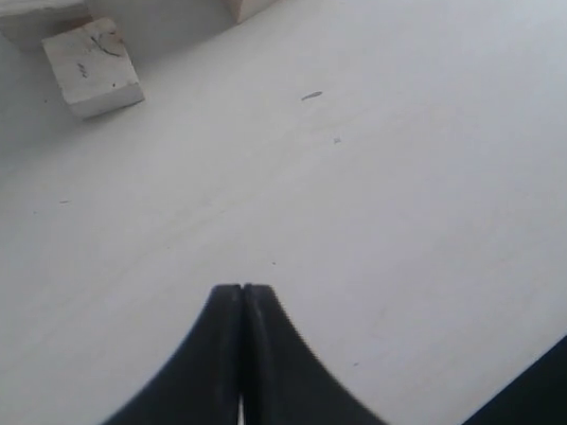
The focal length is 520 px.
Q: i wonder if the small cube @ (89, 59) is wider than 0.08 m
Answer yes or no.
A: No.
